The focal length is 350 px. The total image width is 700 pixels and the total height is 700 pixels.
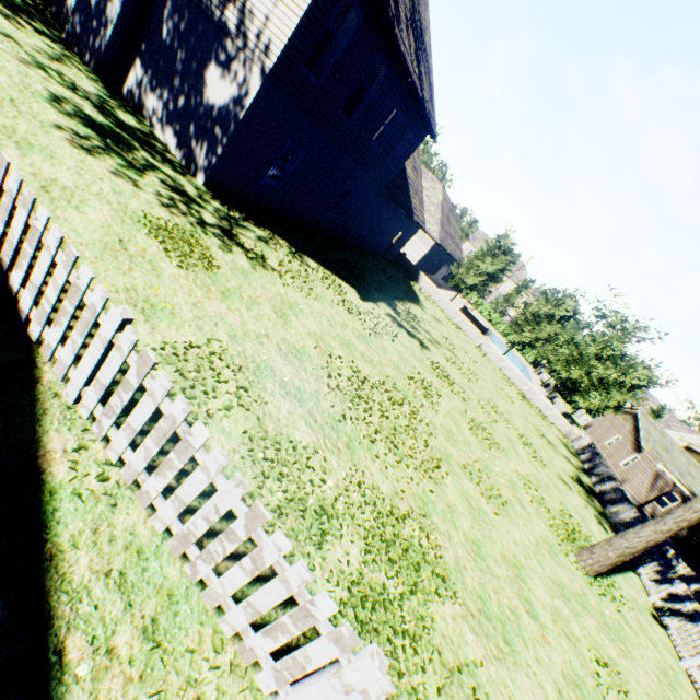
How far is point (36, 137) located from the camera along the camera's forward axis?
6.52 meters

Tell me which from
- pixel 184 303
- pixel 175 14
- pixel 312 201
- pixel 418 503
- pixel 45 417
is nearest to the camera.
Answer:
pixel 45 417

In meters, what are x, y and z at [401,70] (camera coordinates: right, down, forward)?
(1.85, -9.94, 12.45)

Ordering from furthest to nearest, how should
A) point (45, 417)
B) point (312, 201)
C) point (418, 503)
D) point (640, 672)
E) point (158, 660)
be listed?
point (312, 201) → point (640, 672) → point (418, 503) → point (45, 417) → point (158, 660)

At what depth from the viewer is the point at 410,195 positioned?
23.8 metres

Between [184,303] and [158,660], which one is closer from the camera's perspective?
[158,660]

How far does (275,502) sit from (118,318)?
2.86 meters

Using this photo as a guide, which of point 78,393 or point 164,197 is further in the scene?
point 164,197

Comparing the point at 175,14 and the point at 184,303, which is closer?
the point at 184,303

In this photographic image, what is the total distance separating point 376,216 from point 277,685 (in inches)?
819

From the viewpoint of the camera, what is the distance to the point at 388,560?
5160 mm

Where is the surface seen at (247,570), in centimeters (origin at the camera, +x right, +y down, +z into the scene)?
(-85, 183, 291)

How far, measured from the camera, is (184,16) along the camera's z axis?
33.4ft

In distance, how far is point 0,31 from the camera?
8.58m

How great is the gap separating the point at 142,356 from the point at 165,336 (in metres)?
2.34

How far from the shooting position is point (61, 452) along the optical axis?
10.8 feet

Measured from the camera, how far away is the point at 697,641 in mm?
10555

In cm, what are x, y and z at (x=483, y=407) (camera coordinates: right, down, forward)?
(601, 258, 1571)

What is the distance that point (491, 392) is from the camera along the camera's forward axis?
1934 centimetres

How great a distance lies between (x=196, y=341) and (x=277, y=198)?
974 centimetres

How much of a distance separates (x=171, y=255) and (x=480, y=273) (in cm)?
2723

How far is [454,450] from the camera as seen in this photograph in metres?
9.88

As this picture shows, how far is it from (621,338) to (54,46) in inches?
1645
